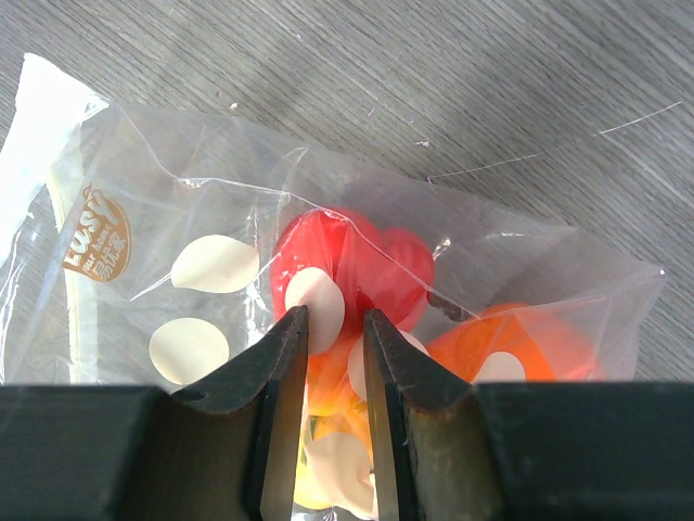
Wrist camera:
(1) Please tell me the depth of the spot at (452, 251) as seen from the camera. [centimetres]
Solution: The z-distance from the camera to the spot at (452, 251) is 19.4 centimetres.
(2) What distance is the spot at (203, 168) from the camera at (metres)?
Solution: The distance between the lens and the spot at (203, 168) is 0.205 metres.
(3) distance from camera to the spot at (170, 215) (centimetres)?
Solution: The distance from the camera to the spot at (170, 215) is 21.6 centimetres.
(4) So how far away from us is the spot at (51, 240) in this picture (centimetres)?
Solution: In camera coordinates, the spot at (51, 240) has a depth of 23.7 centimetres.
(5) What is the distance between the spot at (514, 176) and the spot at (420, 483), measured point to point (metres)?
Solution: The real-world distance between the spot at (514, 176) and the spot at (420, 483) is approximately 0.148 metres.
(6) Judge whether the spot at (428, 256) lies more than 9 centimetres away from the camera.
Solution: yes
